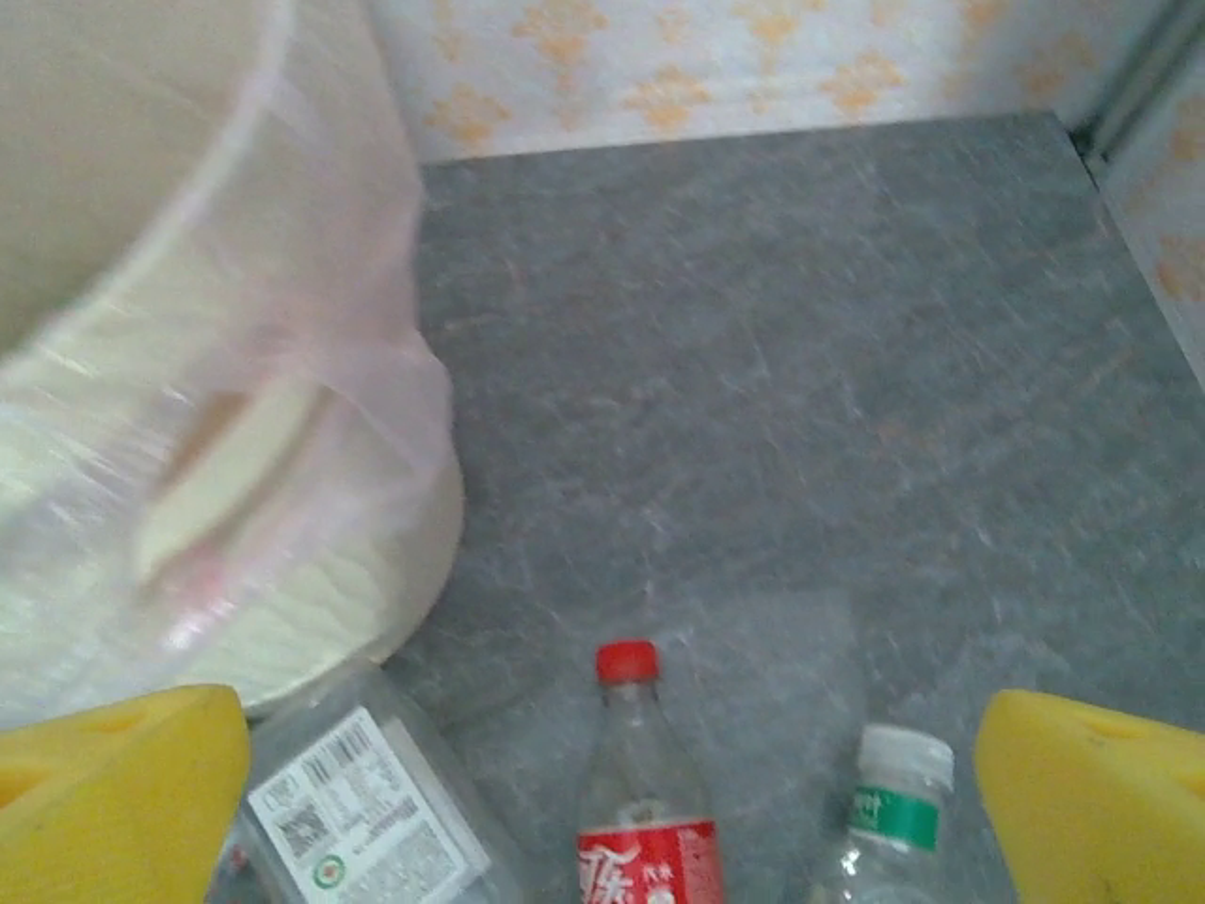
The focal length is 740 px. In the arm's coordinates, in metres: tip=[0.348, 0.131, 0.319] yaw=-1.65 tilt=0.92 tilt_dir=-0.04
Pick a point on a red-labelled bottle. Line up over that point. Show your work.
Red-labelled bottle: at (646, 827)
Going straight down, the gripper lands at: (640, 789)
Offset right in the picture ~ 0.002 m
Offset up in the picture ~ -0.015 m
Picture right, in the arm's axes = (cos(yaw), sin(yaw)) = (cos(-1.65), sin(-1.65)) = (-0.079, -0.997)
Picture up, in the arm's axes = (-sin(yaw), cos(yaw)) = (0.997, -0.079)
Move = offset right * picture right + offset up * picture up = 0.002 * (-0.079, -0.997) + (-0.015) * (0.997, -0.079) = (-0.015, -0.001) m
New position = tip + move = (0.348, 0.131) + (-0.015, -0.001) = (0.333, 0.130) m
Distance to move = sqrt((-0.015)**2 + (-0.001)**2) = 0.015 m
Lined up before the move (within 0.02 m)? 0.015 < 0.02, so yes
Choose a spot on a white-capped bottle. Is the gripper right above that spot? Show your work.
White-capped bottle: at (885, 861)
Going straight down, the gripper lands at: (640, 789)
Offset right in the picture ~ 0.107 m
Offset up in the picture ~ -0.029 m
Picture right, in the arm's axes = (cos(yaw), sin(yaw)) = (cos(-1.65), sin(-1.65)) = (-0.079, -0.997)
Picture up, in the arm's axes = (-sin(yaw), cos(yaw)) = (0.997, -0.079)
Move = offset right * picture right + offset up * picture up = 0.107 * (-0.079, -0.997) + (-0.029) * (0.997, -0.079) = (-0.037, -0.104) m
New position = tip + move = (0.348, 0.131) + (-0.037, -0.104) = (0.311, 0.027) m
Distance to move = sqrt((-0.037)**2 + (-0.104)**2) = 0.110 m
Lined up (within 0.02 m)? 0.110 >= 0.02, so no
